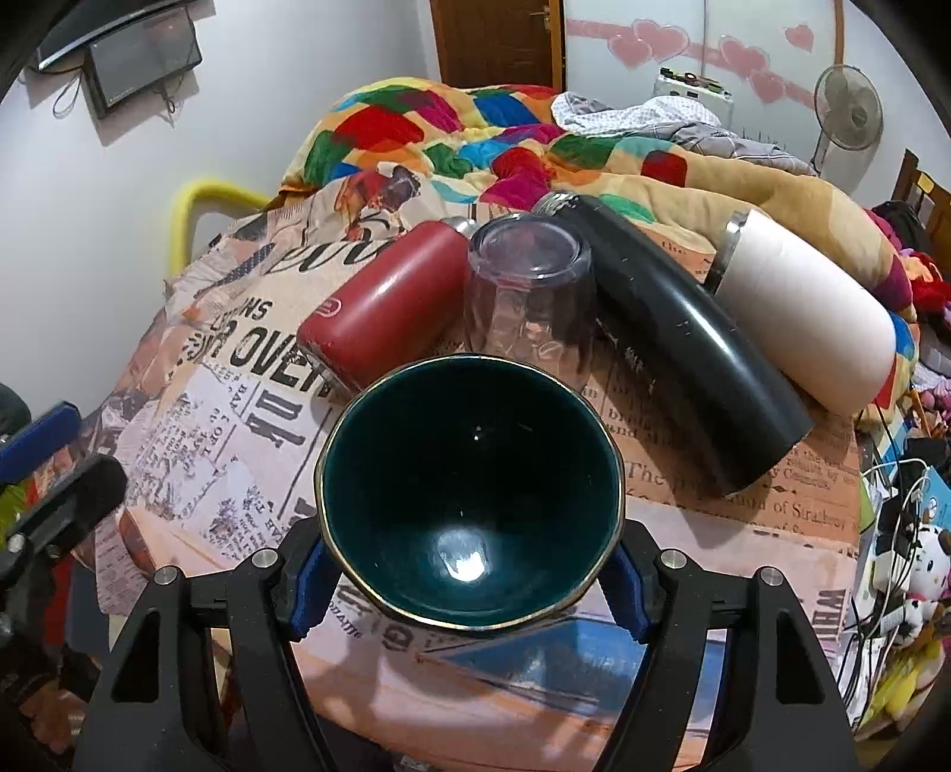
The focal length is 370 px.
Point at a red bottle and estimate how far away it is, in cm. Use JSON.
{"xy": [394, 309], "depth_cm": 18.2}
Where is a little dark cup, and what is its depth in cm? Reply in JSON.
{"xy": [470, 483], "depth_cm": 12.2}
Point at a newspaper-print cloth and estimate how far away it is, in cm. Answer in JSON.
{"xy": [219, 416], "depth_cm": 23.0}
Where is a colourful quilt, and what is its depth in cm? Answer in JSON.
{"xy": [490, 146], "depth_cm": 61.4}
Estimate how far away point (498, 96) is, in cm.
69.7
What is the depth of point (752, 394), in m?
0.119
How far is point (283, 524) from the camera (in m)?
0.180
